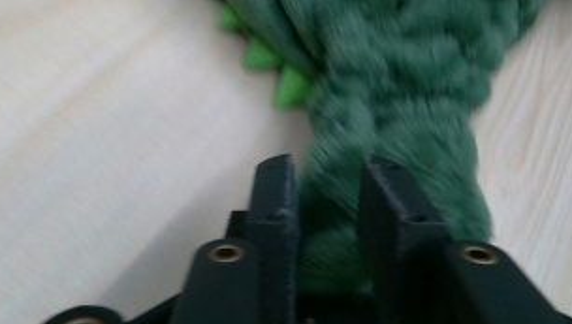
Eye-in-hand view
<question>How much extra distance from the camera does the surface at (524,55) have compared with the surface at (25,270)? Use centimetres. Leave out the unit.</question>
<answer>9.6</answer>
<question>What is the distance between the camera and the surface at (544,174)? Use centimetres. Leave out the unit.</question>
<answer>17.6</answer>
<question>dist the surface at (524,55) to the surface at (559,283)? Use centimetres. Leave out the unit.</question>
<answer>11.9</answer>
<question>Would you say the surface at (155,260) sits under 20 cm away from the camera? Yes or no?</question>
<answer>yes</answer>
